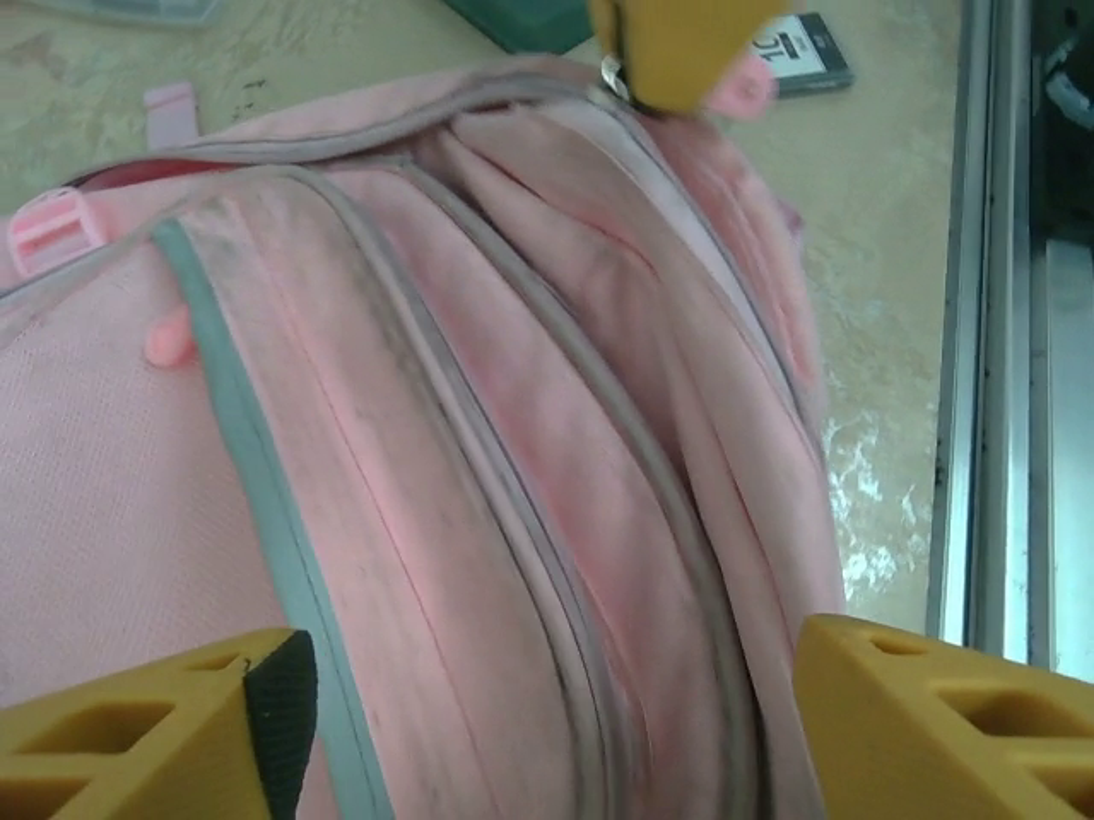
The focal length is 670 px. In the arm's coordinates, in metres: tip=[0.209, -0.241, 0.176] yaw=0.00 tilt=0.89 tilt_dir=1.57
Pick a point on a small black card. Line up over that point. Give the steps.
Small black card: at (807, 50)
Spot straight below the gripper: (556, 681)
Offset right in the image ≈ 0.140 m
Offset up in the image ≈ 0.329 m
Image right, in the arm's axes = (cos(yaw), sin(yaw)) = (cos(0.00), sin(0.00)) = (1.000, 0.000)
Image up, in the arm's axes = (-sin(yaw), cos(yaw)) = (0.000, 1.000)
Move = offset right × image right + offset up × image up = 0.140 × (1.000, 0.000) + 0.329 × (0.000, 1.000) = (0.140, 0.329) m
Target = tip + move = (0.209, -0.241) + (0.140, 0.329) = (0.349, 0.088) m
Length of the move = √(0.140² + 0.329²) = 0.358 m
Lined up to begin with (within 0.02 m)? 0.358 ≥ 0.02, so no
